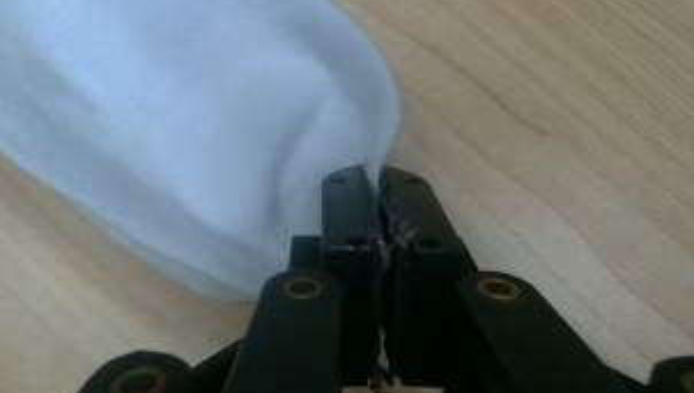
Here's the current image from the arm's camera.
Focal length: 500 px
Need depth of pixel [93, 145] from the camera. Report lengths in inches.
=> 4.0 in
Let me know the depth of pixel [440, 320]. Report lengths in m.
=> 0.080 m
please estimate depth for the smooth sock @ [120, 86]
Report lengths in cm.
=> 10.5 cm
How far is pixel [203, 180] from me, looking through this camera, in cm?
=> 10.4 cm
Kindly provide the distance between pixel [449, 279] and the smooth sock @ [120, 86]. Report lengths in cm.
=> 7.9 cm
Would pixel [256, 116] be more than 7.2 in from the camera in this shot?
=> no
